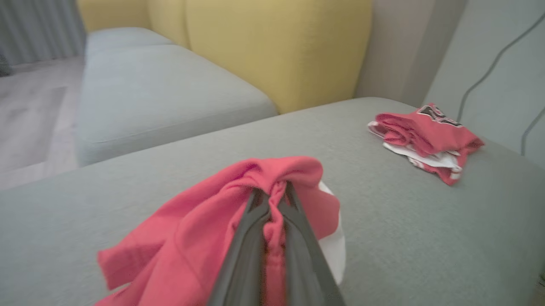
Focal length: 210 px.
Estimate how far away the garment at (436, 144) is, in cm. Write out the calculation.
Actual size ≈ 16.0 cm
Edges: (391, 113), (464, 164)
Size in pixels = √((464 − 391)² + (164 − 113)²) = 89 px
Distance from the camera = focal length × actual size / size in pixels = 210 × 16.0 / 89 = 37.8 cm
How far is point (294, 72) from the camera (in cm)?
65.0
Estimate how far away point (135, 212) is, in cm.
25.6
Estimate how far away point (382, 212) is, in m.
0.27
